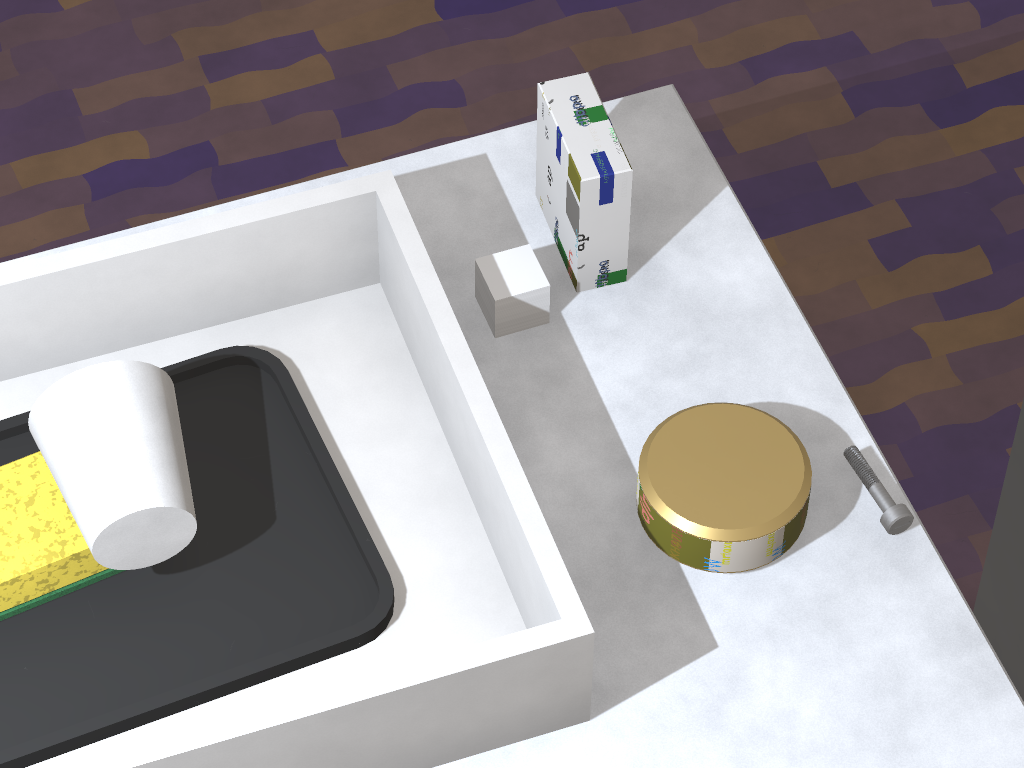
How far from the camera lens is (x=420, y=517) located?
4.646ft

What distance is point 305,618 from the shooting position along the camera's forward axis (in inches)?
54.12

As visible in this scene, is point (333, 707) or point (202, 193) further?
point (202, 193)

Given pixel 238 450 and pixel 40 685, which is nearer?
pixel 40 685

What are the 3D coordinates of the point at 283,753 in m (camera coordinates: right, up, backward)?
(-0.102, -0.165, -1.276)

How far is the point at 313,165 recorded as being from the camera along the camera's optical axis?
255.1cm

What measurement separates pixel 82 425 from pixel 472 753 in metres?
0.24

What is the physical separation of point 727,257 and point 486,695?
336 millimetres

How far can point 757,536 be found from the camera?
54.14 inches

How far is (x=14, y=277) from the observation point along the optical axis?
141.7cm

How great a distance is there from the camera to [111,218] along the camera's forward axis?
251.0cm

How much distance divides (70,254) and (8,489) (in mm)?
126

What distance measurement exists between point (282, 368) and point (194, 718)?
20.6 centimetres

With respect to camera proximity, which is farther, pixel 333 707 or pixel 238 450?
pixel 238 450

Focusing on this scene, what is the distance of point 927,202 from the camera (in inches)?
99.55

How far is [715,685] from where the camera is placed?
135.9cm

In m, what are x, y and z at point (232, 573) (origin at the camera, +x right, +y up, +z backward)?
(-0.136, -0.092, -1.391)
